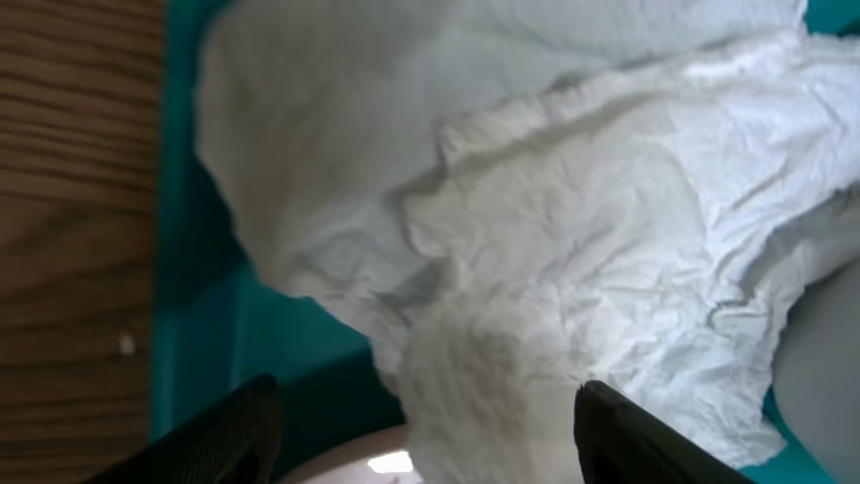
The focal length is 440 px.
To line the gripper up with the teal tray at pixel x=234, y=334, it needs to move 5.4 cm to the left.
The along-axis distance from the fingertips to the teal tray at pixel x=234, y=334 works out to 2.7 cm.
